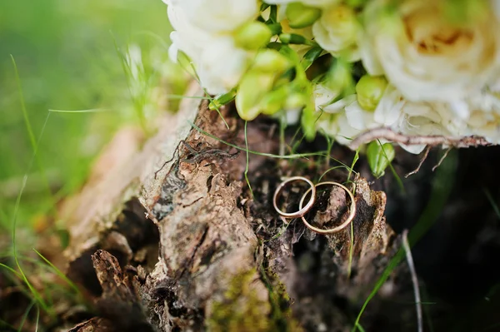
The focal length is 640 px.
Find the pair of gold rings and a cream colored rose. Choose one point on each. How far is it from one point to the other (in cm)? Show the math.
Pair of gold rings: pixel (311, 203), depth ≈ 27.3 cm
Cream colored rose: pixel (338, 32), depth ≈ 23.3 cm
Offset in the image plane ≈ 6.5 cm
Depth offset = 27.3 − 23.3 = 4.0 cm
Total distance = √(offset in the image plane² + depth offset²) = √(6.5² + 4.0²) = 7.6 cm
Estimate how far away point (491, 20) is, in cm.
21.8
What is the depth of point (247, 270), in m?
0.25
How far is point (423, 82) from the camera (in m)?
0.22
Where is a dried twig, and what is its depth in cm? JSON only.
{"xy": [417, 140], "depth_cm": 25.4}
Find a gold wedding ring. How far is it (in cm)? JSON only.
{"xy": [335, 228], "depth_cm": 27.0}
